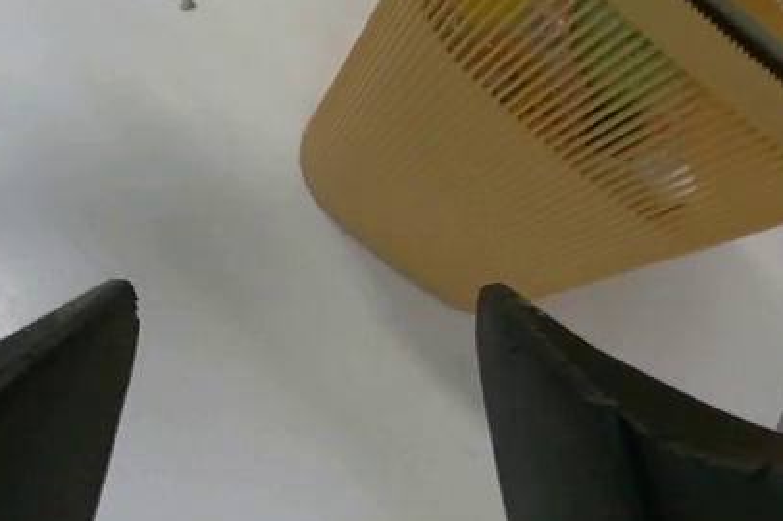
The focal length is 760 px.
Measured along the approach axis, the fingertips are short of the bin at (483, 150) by 6.6 in.
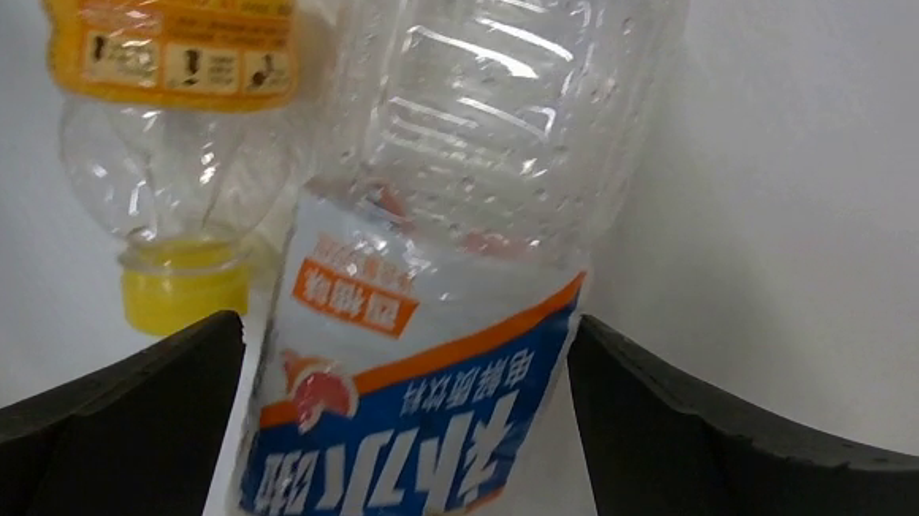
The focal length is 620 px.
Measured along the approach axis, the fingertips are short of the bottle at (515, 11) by 0.8 in.
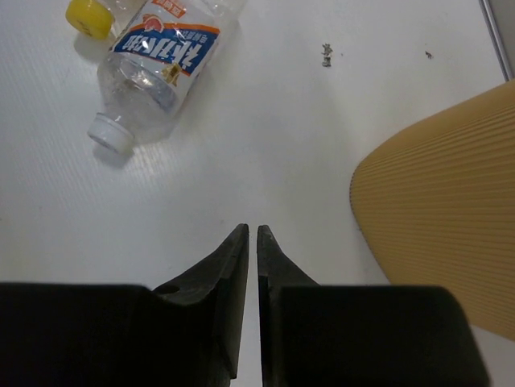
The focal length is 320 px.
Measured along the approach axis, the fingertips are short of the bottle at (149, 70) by 5.3 in.
